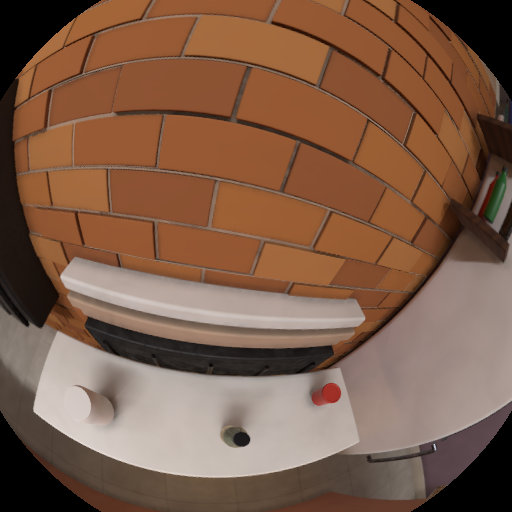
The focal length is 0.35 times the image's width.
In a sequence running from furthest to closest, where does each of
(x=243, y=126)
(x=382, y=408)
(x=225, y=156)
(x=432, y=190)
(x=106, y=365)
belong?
(x=382, y=408)
(x=106, y=365)
(x=432, y=190)
(x=225, y=156)
(x=243, y=126)

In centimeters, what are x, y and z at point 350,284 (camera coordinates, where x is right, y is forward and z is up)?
(33.8, 57.9, -10.2)

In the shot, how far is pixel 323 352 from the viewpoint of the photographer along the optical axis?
22.99 inches

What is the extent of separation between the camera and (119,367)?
419 mm

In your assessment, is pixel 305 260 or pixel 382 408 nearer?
pixel 305 260

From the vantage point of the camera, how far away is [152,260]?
1.443 feet

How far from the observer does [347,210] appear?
392 millimetres

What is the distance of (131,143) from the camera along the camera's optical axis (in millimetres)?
255

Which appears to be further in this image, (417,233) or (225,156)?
(417,233)

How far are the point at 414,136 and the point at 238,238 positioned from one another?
54.4 cm

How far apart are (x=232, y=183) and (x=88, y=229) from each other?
16.63 inches

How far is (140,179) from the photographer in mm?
306

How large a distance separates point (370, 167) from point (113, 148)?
0.58m

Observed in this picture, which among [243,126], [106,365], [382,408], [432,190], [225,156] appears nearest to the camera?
[243,126]

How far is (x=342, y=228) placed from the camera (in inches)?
16.53

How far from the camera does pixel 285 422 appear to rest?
435mm

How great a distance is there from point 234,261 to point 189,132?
0.32m

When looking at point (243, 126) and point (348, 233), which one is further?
point (348, 233)

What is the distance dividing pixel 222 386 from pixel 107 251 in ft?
1.89

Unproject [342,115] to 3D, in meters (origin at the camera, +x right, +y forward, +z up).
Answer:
(0.172, 0.253, 0.280)

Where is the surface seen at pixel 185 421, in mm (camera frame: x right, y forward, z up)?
(-222, 366, -522)

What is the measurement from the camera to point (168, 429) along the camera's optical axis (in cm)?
32.3

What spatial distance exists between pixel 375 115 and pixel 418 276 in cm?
77.9
